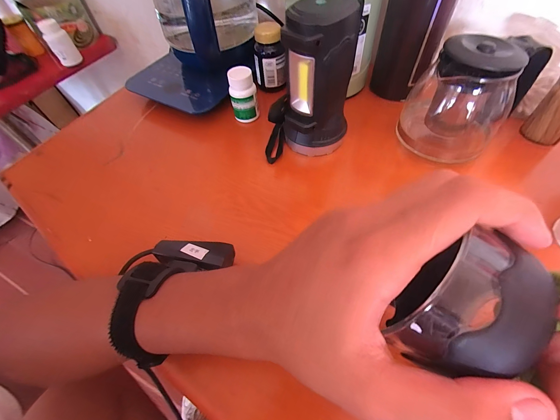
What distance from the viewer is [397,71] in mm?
382

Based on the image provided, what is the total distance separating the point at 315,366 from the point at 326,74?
260mm

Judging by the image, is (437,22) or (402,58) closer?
(437,22)

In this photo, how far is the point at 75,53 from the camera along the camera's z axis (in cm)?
65.8

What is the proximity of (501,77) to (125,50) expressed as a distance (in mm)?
865

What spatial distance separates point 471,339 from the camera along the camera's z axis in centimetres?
9.8

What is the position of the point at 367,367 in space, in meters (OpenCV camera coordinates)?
(0.037, 0.066, 0.110)

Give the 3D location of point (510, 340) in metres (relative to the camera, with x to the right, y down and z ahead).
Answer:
(0.085, 0.048, 0.097)

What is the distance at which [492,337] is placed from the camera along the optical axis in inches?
3.81

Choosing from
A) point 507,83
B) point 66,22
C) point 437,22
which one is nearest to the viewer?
point 507,83

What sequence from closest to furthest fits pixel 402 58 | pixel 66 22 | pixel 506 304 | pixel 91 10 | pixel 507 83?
pixel 506 304
pixel 507 83
pixel 402 58
pixel 66 22
pixel 91 10

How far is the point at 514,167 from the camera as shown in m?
0.382

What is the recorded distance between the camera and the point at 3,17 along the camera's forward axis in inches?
32.01

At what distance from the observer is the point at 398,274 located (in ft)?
0.351

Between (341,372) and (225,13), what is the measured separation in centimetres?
45.8

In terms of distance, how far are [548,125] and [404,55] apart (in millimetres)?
196

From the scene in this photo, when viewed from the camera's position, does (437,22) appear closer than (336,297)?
No

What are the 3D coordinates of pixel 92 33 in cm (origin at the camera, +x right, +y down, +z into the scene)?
(-49.2, -46.2, 68.7)

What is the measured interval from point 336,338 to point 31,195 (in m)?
0.435

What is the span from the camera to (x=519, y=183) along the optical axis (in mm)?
382

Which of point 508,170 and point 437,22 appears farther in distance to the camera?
point 508,170

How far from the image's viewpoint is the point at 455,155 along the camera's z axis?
32.8cm

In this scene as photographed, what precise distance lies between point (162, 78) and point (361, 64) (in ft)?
1.059
